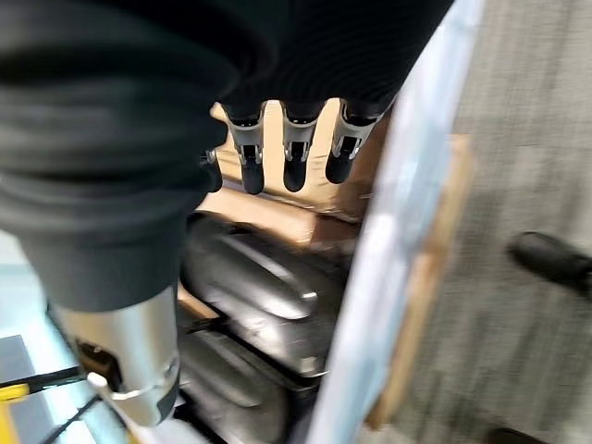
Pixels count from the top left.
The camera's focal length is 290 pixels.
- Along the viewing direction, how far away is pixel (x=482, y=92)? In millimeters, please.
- 547 millimeters.
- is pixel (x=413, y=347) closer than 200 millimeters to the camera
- No.
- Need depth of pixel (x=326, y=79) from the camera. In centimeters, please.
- 7.7 centimeters.
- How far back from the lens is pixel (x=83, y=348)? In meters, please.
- 0.065 meters.
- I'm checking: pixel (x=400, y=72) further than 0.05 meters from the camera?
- Yes.
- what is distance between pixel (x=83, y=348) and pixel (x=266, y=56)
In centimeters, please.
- 7.4 centimeters.
